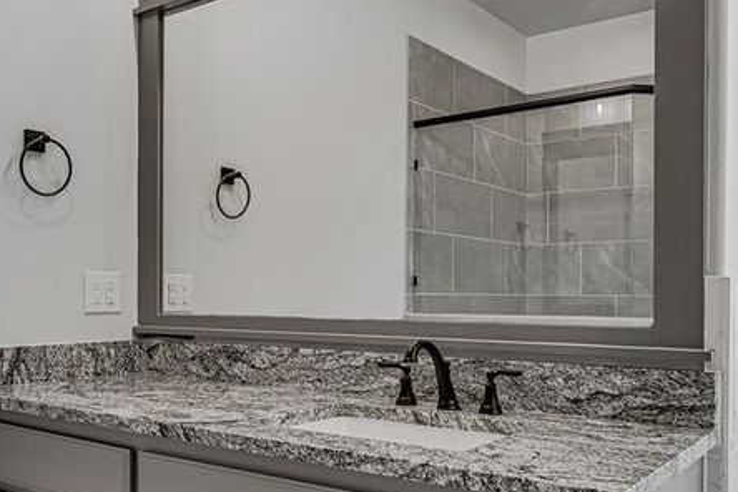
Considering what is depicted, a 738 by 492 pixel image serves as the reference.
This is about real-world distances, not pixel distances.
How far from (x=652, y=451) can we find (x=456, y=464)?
331mm

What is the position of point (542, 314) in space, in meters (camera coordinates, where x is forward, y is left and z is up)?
(1.65, -0.37, -0.15)

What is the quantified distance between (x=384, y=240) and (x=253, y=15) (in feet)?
2.52

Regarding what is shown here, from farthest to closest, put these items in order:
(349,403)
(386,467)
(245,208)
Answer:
(245,208), (349,403), (386,467)

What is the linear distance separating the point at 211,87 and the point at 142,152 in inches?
11.7

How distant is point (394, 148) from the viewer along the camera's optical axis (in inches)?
77.4

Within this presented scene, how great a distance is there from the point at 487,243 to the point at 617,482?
858mm

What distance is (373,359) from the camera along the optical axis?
1865 millimetres

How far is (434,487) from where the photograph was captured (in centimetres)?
110

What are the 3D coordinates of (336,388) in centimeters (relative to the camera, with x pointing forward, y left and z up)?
(192, 8, -36)

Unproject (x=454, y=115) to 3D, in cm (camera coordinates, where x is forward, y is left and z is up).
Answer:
(187, -20, 31)

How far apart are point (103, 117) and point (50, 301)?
22.1 inches

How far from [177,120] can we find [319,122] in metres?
0.48

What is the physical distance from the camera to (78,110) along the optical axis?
219 cm

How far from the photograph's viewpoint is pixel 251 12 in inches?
87.4

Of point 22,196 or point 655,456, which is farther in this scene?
point 22,196

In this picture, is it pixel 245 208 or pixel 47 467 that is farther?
pixel 245 208

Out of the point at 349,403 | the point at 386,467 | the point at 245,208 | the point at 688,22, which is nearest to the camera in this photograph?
the point at 386,467

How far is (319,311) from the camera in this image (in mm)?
2015

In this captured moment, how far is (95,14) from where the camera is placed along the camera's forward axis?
7.43ft

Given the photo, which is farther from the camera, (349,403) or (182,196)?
(182,196)

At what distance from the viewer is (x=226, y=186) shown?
7.37 ft

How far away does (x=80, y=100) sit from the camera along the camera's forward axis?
2.20 m
